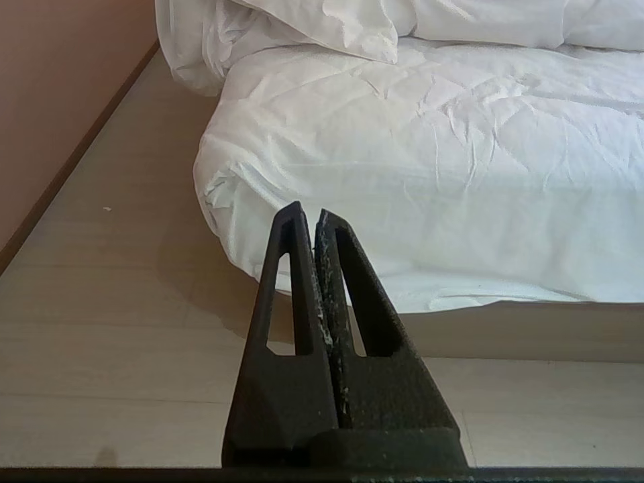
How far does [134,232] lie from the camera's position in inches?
51.00

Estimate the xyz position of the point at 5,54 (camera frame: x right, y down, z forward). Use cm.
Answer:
(-91.1, -54.0, 116.0)

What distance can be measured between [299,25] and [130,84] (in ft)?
4.88

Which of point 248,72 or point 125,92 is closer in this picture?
point 248,72

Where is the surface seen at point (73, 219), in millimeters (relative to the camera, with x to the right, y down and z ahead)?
(-800, -70, 1322)

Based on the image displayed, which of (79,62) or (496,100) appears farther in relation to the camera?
(79,62)

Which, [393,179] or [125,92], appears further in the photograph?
[125,92]

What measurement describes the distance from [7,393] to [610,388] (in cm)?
136.0

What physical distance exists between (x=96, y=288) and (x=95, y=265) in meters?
0.09

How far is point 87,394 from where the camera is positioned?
926mm

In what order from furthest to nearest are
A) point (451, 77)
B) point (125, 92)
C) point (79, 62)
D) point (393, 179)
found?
1. point (125, 92)
2. point (79, 62)
3. point (451, 77)
4. point (393, 179)

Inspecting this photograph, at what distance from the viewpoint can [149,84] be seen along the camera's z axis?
201.5 centimetres

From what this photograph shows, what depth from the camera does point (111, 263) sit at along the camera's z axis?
1.20 m

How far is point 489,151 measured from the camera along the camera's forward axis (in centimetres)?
66.3

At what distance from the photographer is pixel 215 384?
965mm

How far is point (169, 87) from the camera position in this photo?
199.5cm

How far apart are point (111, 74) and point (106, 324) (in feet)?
4.18

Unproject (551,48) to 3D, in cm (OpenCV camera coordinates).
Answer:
(46.7, -39.6, 93.2)

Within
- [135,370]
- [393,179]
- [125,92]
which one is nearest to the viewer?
[393,179]

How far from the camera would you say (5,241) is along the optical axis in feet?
3.89

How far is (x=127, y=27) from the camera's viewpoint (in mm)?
1982

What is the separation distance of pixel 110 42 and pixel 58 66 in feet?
1.51

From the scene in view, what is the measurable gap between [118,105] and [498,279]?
1763 millimetres
